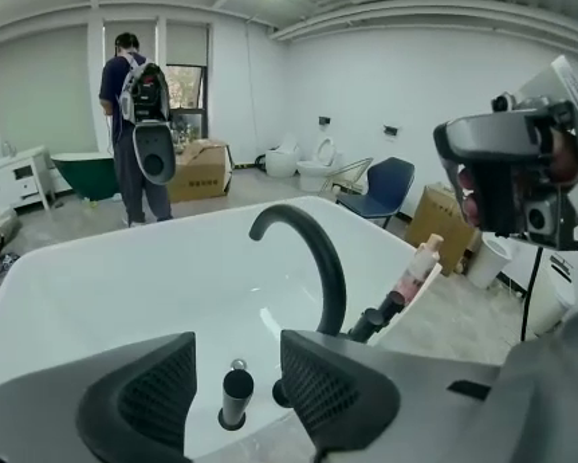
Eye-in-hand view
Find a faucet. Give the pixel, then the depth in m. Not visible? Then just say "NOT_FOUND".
(330, 270), 0.20m

